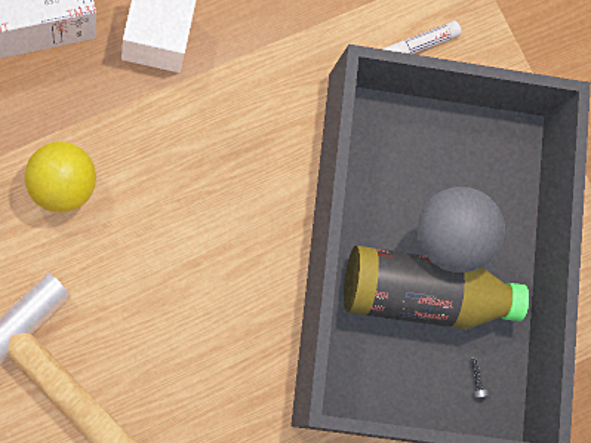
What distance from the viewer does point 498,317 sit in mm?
905

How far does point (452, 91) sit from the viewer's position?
93.8cm

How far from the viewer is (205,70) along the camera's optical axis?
3.070 ft

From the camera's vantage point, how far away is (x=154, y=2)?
2.907ft

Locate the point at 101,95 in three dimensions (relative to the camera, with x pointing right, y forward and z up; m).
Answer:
(-0.162, 0.915, 0.105)

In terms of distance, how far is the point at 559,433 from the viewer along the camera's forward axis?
2.796ft

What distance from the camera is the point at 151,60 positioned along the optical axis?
91.1 cm

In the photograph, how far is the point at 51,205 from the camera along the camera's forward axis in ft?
2.790

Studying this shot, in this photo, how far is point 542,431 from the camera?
0.883 meters

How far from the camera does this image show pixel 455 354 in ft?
3.031

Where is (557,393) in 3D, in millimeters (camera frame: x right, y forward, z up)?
(200, 865, -132)

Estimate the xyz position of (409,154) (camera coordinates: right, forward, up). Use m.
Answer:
(0.097, 0.950, 0.057)
